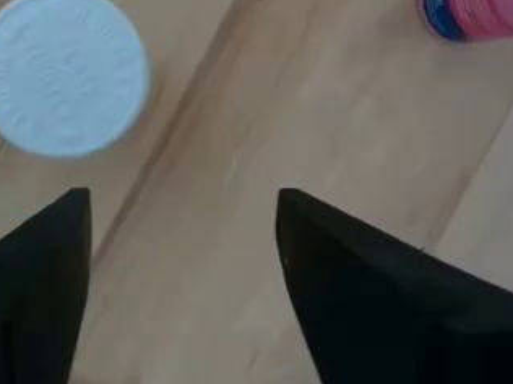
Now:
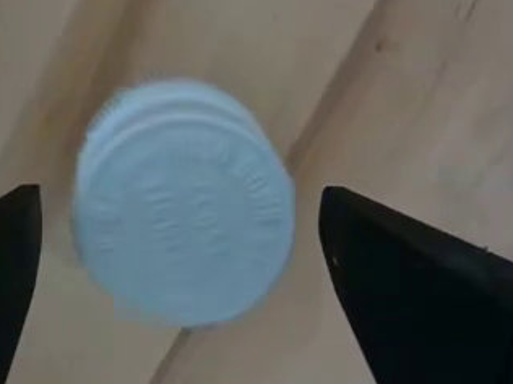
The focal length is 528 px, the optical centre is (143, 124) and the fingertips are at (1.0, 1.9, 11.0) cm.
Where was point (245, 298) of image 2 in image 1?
[111, 130]
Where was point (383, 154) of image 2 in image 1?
[267, 85]
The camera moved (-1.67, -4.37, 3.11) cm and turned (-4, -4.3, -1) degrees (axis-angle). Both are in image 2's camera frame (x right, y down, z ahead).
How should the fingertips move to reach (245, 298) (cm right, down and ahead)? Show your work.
In image 1: (111, 130)
Lens distortion: small
Corrected for the turn = (111, 130) rotated by (4, 4.3, 1) degrees = (151, 93)
Disparity in y = 93 - 298 = -205 px
Pixels from centre = 93 - 124 = -31 px
Depth = (focal length * move down - pixels from centre * move ahead) / disparity = (528 * (-4.37) - (-31) * 3.11) / (-205) = (-2307.36 - (-96.41)) / (-205) = -2210.95 / (-205) = 10.8 cm
Right of the camera = (x - centre x) * depth / focal length = (245 - 143) * 10.8 / 528 = 2.1 cm
Down from the camera = (y - centre y) * depth / focal length = (298 - 124) * 10.8 / 528 = 3.6 cm
Offset = (right, down, depth) - fingertips = (2.1, 3.6, 10.8) - (1.0, 1.9, 11.0) = (1.1, 1.7, -0.2) cm
Would the fingertips close on that exact spot? maybe
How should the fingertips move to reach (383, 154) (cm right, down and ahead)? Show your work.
In image 1: (267, 85)
Lens distortion: small
Corrected for the turn = (267, 85) rotated by (4, 4.3, 1) degrees = (312, 49)
Disparity in y = 49 - 154 = -105 px
Pixels from centre = 49 - 124 = -75 px
Depth = (focal length * move down - pixels from centre * move ahead) / disparity = (528 * (-4.37) - (-75) * 3.11) / (-105) = (-2307.36 - (-233.25)) / (-105) = -2074.11 / (-105) = 19.8 cm
Right of the camera = (x - centre x) * depth / focal length = (383 - 143) * 19.8 / 528 = 9.0 cm
Down from the camera = (y - centre y) * depth / focal length = (154 - 124) * 19.8 / 528 = 1.1 cm
Offset = (right, down, depth) - fingertips = (9.0, 1.1, 19.8) - (1.0, 1.9, 11.0) = (8.0, -0.8, 8.8) cm
Would the fingertips close on that exact spot? no
